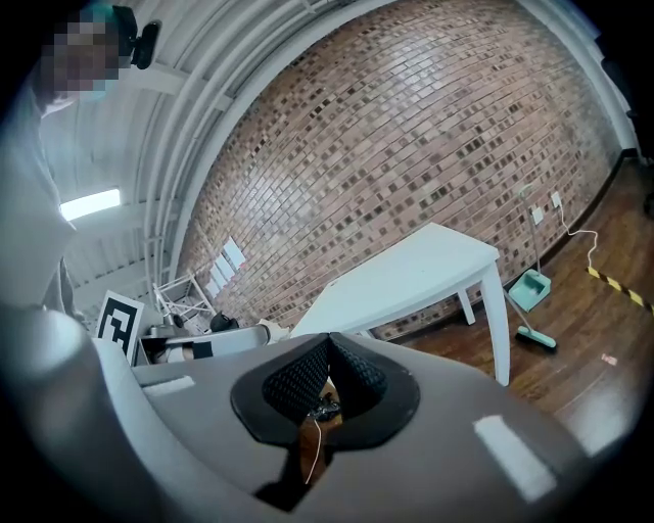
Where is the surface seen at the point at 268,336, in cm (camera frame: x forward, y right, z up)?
(14.9, -6.6, -8.5)

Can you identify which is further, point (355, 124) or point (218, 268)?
point (218, 268)

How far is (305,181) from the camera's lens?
0.960m

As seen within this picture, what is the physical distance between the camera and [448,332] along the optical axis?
861mm

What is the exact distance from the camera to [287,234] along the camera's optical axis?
1.128 metres

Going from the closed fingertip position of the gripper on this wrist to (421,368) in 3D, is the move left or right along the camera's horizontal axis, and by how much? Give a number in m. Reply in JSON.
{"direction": "right", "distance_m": 0.047}

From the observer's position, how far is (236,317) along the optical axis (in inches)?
70.26

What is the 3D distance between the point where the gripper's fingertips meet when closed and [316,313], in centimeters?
64.2

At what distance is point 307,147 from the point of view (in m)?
0.885

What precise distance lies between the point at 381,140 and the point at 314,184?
1.609 ft

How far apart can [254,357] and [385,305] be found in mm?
400

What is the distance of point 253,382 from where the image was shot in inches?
1.76

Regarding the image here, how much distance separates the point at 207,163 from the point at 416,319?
237.5 cm

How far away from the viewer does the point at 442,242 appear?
47.6cm

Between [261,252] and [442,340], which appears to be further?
[261,252]

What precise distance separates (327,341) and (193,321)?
351.4 centimetres

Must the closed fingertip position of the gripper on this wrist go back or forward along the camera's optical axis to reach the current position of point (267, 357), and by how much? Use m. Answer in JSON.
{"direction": "back", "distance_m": 0.043}

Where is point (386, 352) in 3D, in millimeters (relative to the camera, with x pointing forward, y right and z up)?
(69, 29, -49)

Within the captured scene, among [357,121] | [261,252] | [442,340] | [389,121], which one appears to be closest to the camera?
[389,121]

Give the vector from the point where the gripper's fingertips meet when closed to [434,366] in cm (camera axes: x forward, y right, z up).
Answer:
(-5.5, 5.3, 0.5)

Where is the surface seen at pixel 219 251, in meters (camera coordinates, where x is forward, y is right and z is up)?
(1.514, -1.234, 0.069)

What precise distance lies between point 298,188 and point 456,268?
0.987 metres

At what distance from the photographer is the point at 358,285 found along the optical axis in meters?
0.699

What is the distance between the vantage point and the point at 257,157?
1.027m

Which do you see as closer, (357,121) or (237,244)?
(357,121)

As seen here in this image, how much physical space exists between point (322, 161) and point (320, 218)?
1.193ft

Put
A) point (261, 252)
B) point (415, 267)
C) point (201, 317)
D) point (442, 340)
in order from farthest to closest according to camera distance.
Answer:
1. point (201, 317)
2. point (261, 252)
3. point (442, 340)
4. point (415, 267)
